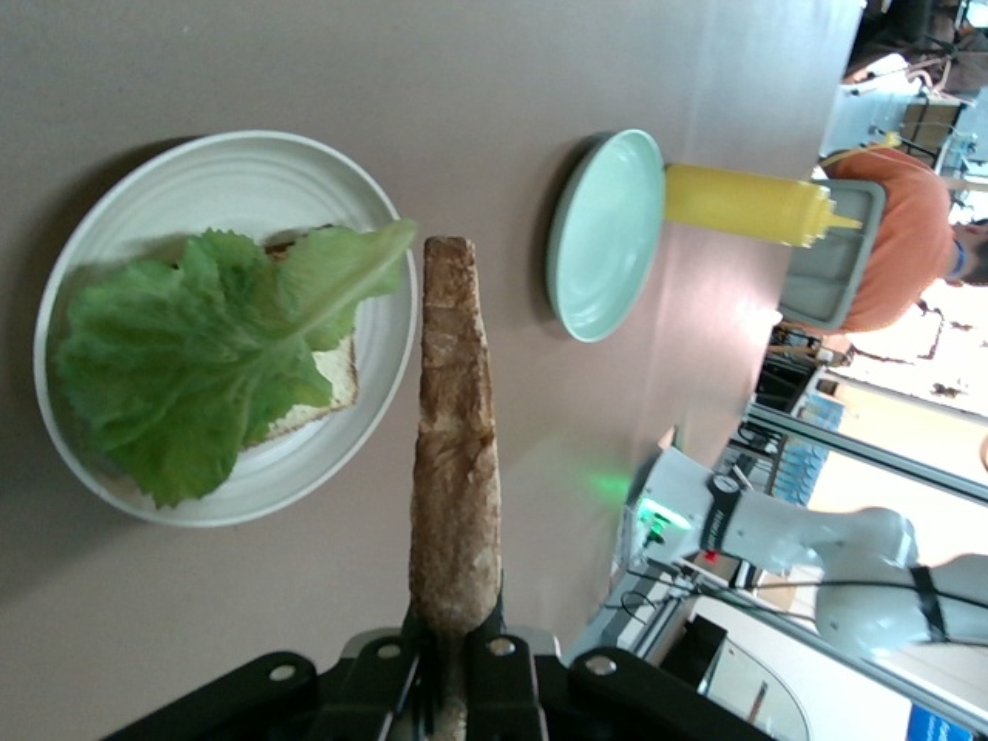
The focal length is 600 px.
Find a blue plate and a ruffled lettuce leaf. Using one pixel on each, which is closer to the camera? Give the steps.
Blue plate: pixel (612, 204), depth ≈ 57.6 cm
Ruffled lettuce leaf: pixel (179, 358), depth ≈ 24.9 cm
Depths: 24.9 < 57.6
Closer: ruffled lettuce leaf
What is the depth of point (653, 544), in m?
1.00
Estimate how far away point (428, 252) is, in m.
0.15
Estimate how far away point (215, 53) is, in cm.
25.9
